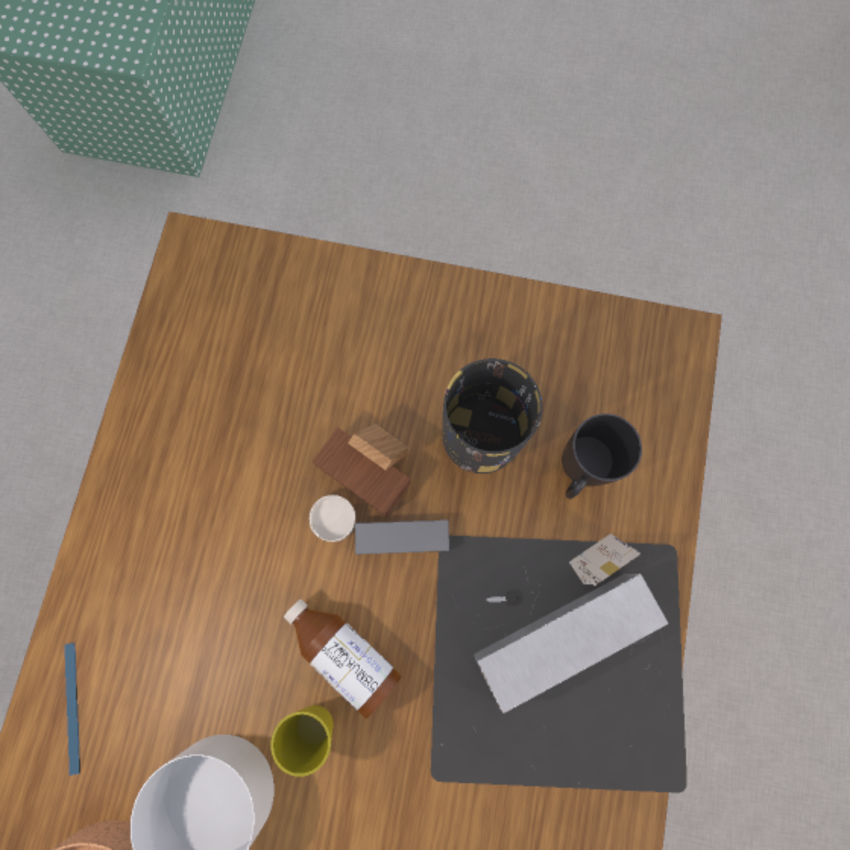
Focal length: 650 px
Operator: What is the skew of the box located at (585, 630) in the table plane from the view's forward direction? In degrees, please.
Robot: Approximately 64 deg.
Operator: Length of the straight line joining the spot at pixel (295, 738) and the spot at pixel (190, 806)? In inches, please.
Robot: Approximately 6.1in.
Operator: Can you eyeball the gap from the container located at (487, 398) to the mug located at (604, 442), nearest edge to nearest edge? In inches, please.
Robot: Approximately 2.0in.
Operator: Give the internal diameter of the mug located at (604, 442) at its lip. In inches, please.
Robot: Approximately 3.2in.
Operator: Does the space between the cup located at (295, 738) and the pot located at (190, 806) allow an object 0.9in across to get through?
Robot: Yep.
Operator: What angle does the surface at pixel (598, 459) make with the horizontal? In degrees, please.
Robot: Approximately 0 deg.
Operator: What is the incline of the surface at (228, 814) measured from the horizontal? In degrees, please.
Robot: Approximately 0 deg.
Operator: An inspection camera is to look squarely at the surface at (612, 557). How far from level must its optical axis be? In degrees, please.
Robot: Approximately 28 deg.
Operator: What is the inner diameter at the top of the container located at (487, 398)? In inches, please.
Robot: Approximately 4.3in.
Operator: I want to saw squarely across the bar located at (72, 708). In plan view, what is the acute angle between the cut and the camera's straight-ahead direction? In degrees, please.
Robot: Approximately 81 deg.
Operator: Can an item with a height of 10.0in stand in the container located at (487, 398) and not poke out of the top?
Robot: Nope.
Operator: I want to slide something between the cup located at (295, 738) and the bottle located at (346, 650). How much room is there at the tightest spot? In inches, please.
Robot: Approximately 1.1in.
